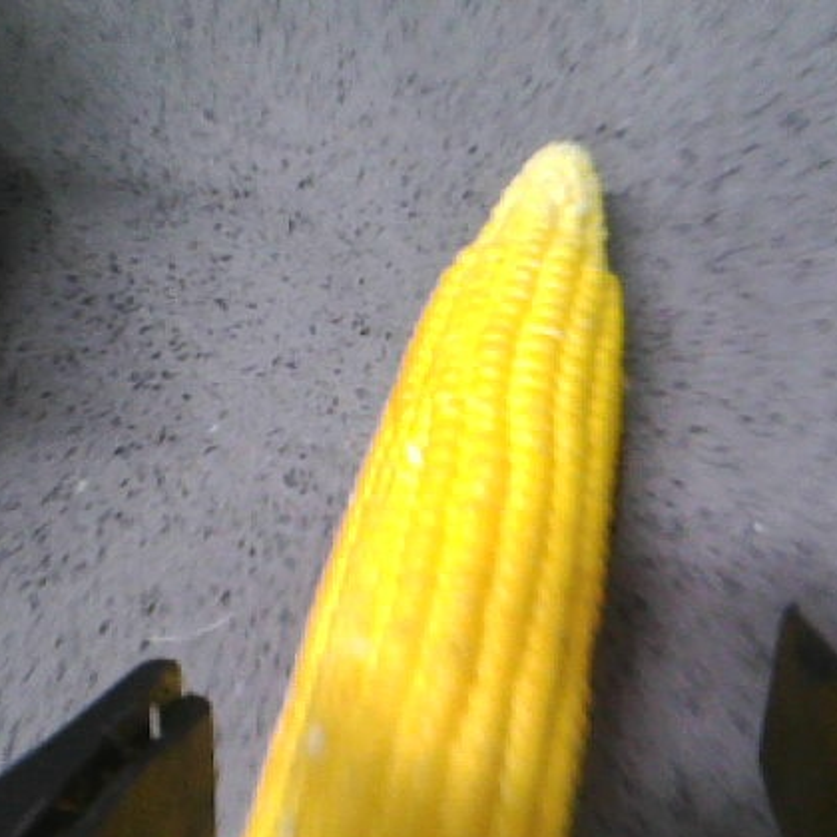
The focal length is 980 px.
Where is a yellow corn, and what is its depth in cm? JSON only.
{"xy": [409, 828], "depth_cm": 14.2}
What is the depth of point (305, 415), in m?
0.222
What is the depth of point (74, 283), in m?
0.247
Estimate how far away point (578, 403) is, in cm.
17.2
